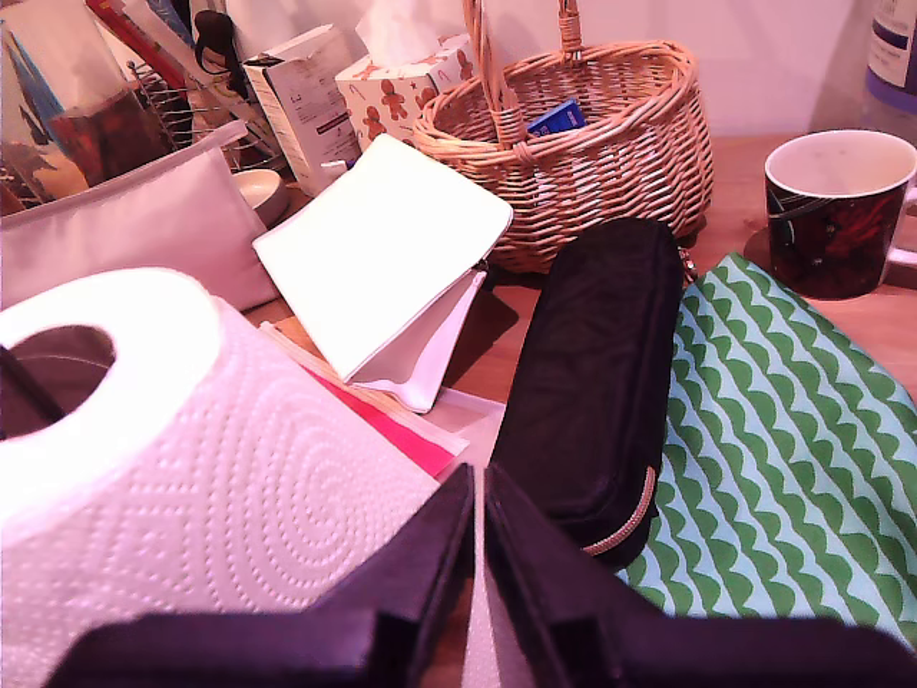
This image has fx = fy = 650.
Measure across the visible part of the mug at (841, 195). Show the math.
Physical size ≈ 10.6 cm
Edges: (841, 131), (841, 298)
Size in pixels = 298 − 131 = 167 px
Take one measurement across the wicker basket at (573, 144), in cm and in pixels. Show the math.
Physical size ≈ 21.1 cm
Edges: (413, 136), (709, 136)
Size in pixels = 709 − 413 = 296 px
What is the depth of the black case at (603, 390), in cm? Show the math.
Physical size ≈ 8.4 cm
Edges: (513, 379), (666, 399)
Size in pixels = √((666 − 513)² + (399 − 379)²) = 154 px
Depth = focal length × physical size ÷ size in pixels = 650 × 8.4 ÷ 154 = 35.5 cm
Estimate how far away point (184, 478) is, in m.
0.137
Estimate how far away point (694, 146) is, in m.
0.443
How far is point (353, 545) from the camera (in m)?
0.179
